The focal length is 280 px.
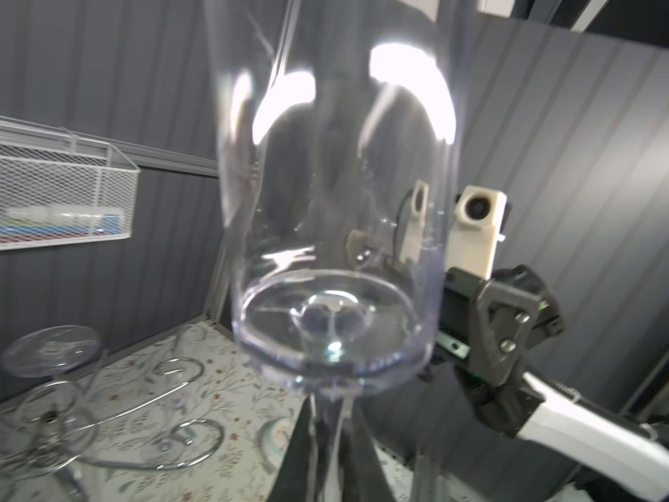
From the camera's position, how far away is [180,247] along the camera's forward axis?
0.729 metres

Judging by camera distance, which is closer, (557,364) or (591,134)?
(591,134)

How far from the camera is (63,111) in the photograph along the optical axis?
1.360ft

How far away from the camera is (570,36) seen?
534 millimetres

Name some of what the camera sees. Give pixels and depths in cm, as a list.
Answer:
- rack [121,413]: 54.8 cm

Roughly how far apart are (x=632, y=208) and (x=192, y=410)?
0.961 m

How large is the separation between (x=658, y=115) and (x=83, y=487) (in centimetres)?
112.7

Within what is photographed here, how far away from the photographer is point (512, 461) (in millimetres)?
676

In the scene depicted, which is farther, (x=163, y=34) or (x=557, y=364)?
(x=557, y=364)

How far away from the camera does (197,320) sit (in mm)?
890

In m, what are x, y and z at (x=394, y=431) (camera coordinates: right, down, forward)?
(0.163, 0.459, 0.770)

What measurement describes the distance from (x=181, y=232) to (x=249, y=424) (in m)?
0.464

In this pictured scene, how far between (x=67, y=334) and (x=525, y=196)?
2.533ft

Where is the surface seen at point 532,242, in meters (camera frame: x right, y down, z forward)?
(0.414, -0.018, 0.599)

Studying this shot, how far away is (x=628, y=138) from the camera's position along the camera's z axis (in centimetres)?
52.5

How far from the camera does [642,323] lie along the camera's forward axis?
21.84 inches

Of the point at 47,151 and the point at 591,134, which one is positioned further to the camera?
the point at 591,134

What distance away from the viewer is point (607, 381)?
58.7 centimetres
